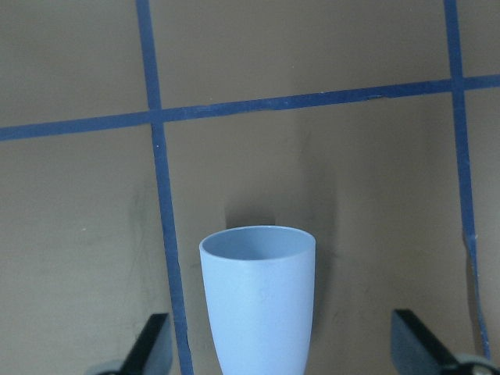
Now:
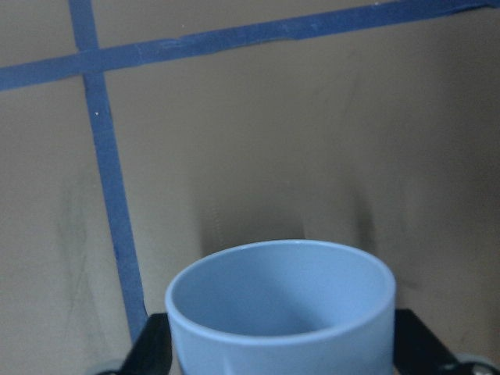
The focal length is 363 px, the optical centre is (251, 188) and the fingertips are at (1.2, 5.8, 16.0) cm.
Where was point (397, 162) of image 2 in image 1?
[330, 183]
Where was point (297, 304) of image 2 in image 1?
[268, 256]
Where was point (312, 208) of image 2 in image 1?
[280, 208]
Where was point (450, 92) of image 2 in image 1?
[362, 143]
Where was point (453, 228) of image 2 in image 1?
[362, 222]
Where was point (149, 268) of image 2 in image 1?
[182, 239]
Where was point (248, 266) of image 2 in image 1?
[243, 240]
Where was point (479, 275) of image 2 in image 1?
[376, 251]
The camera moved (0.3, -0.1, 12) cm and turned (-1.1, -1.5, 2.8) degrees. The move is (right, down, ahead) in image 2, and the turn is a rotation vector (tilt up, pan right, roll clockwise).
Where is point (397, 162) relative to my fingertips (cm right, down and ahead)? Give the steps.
Match in image 1: (330, 183)
Lens distortion: small
With the camera's turn undone = (330, 183) rotated by (1.1, 1.5, -2.8) degrees = (340, 172)
Disparity in x = 340 − 397 = -57 px
Pixels from centre = 340 − 251 = 89 px
Depth = (focal length × move right − pixels from centre × move ahead) ÷ disparity = (363 × 0.3 − 89 × 12) ÷ (-57) = (108.9 − 1068) ÷ (-57) = -959.1 ÷ (-57) = 16.8 cm
Right of the camera = (x − centre x) × depth ÷ focal length = (397 − 251) × 16.8 ÷ 363 = 6.8 cm
Down from the camera = (y − centre y) × depth ÷ focal length = (162 − 188) × 16.8 ÷ 363 = -1.2 cm
Offset = (right, down, depth) − fingertips = (6.8, -1.2, 16.8) − (1.2, 5.8, 16.0) = (5.6, -7.0, 0.8) cm
Is that point where the fingertips would close? no
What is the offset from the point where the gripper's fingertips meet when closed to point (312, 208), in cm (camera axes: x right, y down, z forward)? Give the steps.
Match in image 1: (280, 208)
Lens distortion: small
With the camera's turn undone = (280, 208) rotated by (1.1, 1.5, -2.8) degrees = (290, 199)
Disparity in x = 290 − 312 = -22 px
Pixels from centre = 290 − 251 = 39 px
Depth = (focal length × move right − pixels from centre × move ahead) ÷ disparity = (363 × 0.3 − 39 × 12) ÷ (-22) = (108.9 − 468) ÷ (-22) = -359.1 ÷ (-22) = 16.3 cm
Right of the camera = (x − centre x) × depth ÷ focal length = (312 − 251) × 16.3 ÷ 363 = 2.7 cm
Down from the camera = (y − centre y) × depth ÷ focal length = (208 − 188) × 16.3 ÷ 363 = 0.9 cm
Offset = (right, down, depth) − fingertips = (2.7, 0.9, 16.3) − (1.2, 5.8, 16.0) = (1.5, -4.9, 0.3) cm
Is that point where the fingertips would close? no
